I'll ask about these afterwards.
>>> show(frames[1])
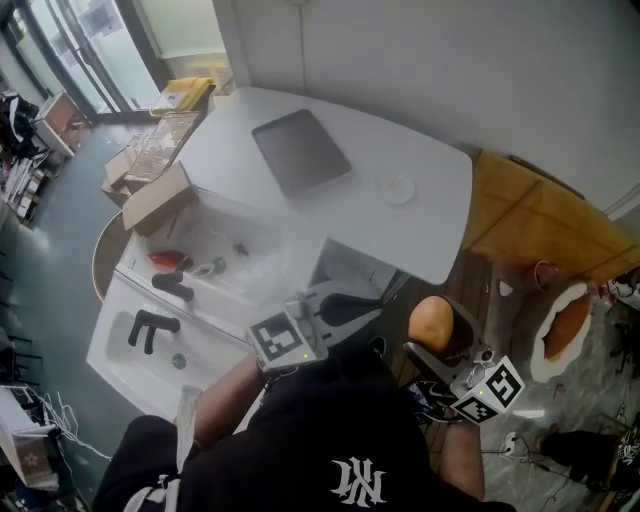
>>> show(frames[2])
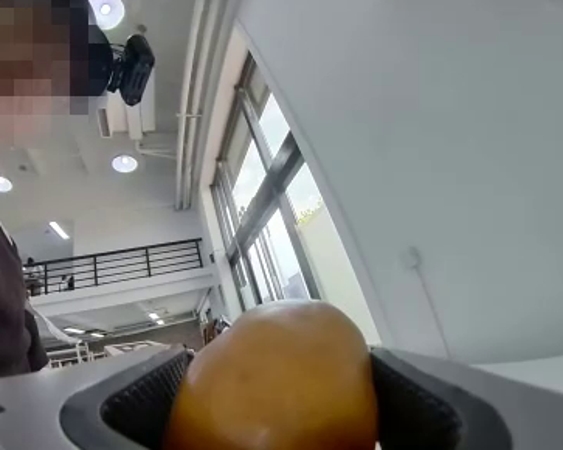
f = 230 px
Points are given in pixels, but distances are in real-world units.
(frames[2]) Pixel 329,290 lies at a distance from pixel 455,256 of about 4.8 feet.
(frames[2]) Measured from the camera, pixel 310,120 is 5.2 feet away.
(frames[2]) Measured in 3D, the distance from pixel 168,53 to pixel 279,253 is 11.9 feet.
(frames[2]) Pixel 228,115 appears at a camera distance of 12.5 feet.
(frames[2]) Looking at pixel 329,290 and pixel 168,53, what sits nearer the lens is pixel 329,290.
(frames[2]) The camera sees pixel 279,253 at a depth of 9.5 feet.
